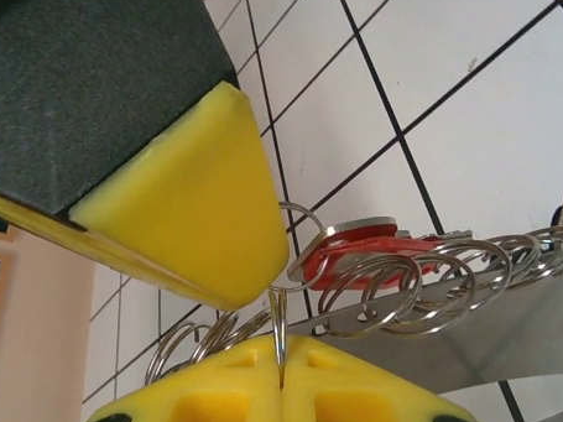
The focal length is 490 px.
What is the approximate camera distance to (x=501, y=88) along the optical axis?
230 mm

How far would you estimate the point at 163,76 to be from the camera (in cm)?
7.7

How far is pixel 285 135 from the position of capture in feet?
1.22

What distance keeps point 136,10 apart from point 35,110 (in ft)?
0.08

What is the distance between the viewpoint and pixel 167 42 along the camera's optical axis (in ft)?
0.26

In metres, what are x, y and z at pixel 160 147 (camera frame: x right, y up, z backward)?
(-0.018, 0.010, -0.074)

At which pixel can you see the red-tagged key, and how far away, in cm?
(359, 250), 11.0 cm

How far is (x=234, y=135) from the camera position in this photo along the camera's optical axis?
0.261 ft

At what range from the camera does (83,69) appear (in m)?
0.07

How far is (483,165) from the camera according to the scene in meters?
0.23

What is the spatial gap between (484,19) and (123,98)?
0.23 meters

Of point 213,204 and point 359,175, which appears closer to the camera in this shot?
point 213,204

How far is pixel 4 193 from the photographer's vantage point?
68mm

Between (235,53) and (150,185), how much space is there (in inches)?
17.45

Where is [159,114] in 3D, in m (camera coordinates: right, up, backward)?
(-0.019, 0.015, -0.075)

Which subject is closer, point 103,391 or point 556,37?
point 556,37

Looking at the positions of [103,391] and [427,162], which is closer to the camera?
[427,162]

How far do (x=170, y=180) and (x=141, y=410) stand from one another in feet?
0.11

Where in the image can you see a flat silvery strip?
[538, 322]
